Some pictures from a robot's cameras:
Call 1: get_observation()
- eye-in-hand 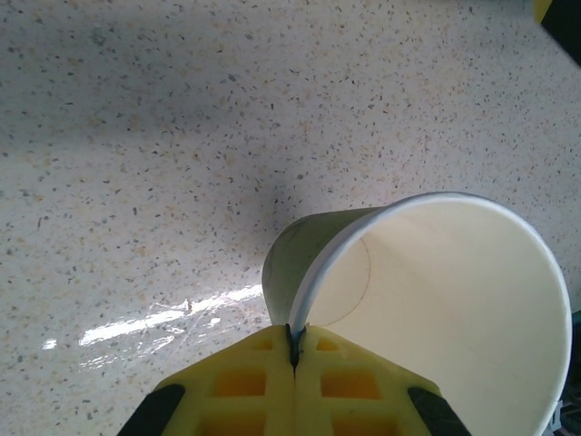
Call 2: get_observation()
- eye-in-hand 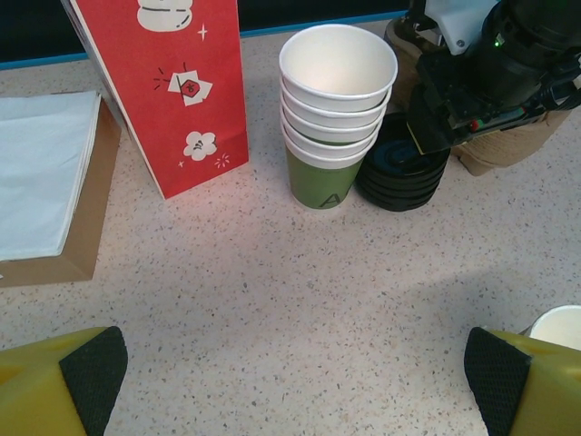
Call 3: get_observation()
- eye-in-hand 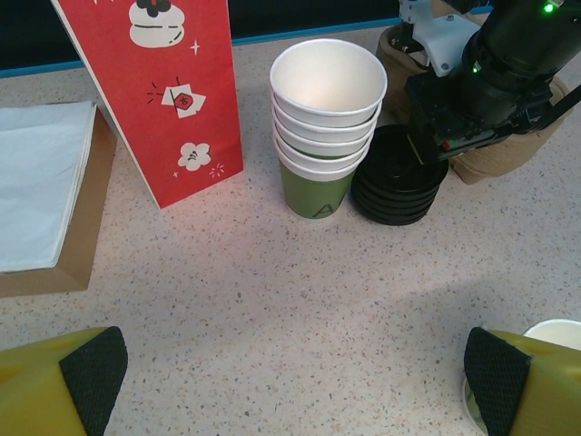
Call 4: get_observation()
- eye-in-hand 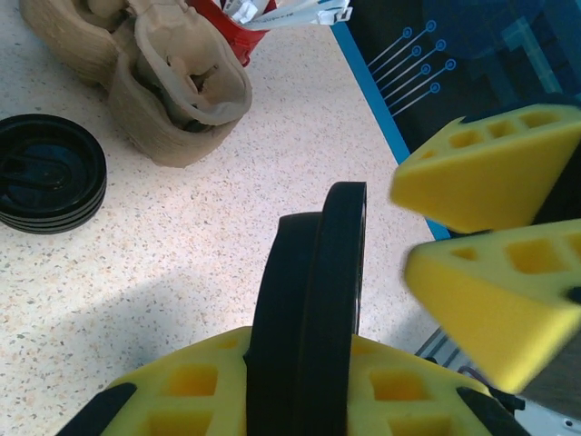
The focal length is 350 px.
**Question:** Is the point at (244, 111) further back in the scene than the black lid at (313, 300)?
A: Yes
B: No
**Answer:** A: Yes

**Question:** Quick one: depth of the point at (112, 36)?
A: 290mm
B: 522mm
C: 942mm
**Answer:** A: 290mm

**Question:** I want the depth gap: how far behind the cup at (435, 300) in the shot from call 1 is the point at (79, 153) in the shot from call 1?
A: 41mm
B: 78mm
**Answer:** A: 41mm

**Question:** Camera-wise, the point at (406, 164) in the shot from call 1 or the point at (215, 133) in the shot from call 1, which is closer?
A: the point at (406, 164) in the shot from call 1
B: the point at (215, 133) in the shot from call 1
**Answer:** B: the point at (215, 133) in the shot from call 1

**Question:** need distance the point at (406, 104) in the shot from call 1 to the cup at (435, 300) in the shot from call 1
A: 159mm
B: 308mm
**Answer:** A: 159mm

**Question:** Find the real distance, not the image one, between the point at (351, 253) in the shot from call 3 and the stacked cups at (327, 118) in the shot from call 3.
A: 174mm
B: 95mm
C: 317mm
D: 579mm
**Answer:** A: 174mm

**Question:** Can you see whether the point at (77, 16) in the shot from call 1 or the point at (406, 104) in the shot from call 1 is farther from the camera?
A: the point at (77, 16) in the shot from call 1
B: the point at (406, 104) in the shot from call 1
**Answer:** B: the point at (406, 104) in the shot from call 1

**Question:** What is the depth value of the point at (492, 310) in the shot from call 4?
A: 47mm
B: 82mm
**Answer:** B: 82mm

